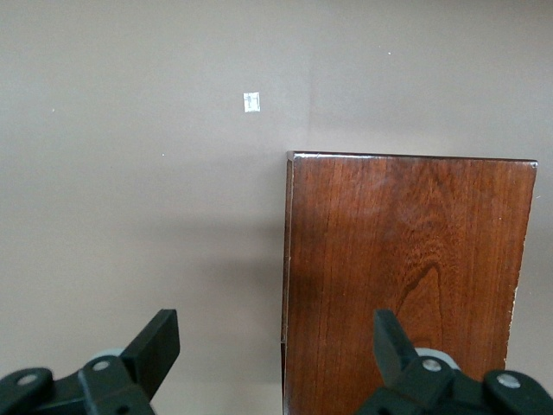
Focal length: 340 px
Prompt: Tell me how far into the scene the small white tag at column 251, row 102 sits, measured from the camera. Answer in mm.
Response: around 535 mm

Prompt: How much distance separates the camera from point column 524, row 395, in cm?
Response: around 8.9 cm

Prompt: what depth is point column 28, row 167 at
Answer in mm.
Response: around 547 mm

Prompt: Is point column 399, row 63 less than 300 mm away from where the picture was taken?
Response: no

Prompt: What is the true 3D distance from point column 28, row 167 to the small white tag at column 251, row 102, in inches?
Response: around 15.1 in

